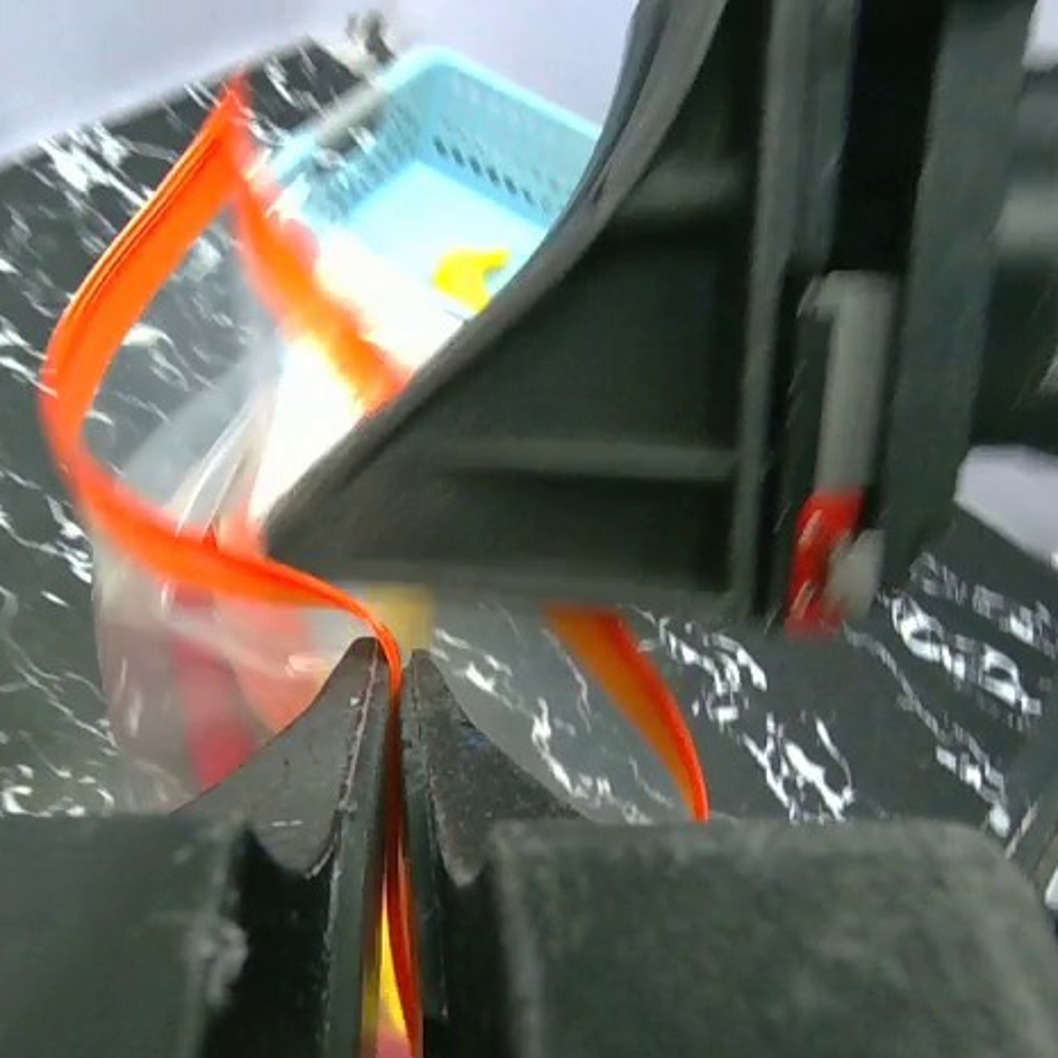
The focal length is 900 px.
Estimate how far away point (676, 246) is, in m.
0.12
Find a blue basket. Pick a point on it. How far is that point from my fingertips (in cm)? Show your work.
Where the fingertips would meet: pixel (393, 665), depth ~ 14.9 cm
Blue basket: pixel (444, 160), depth ~ 64.2 cm
Ahead = object depth - fingertip depth = 64.2 - 14.9 = 49.3 cm
Right of the fingertips ~ 3.1 cm
Down from the fingertips ~ -30.2 cm
Straight-line distance = sqrt(ahead**2 + right**2 + down**2) = sqrt(49.3**2 + 3.1**2 + (-30.2)**2) = 57.9 cm
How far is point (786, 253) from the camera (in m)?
0.11
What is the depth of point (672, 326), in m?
0.13
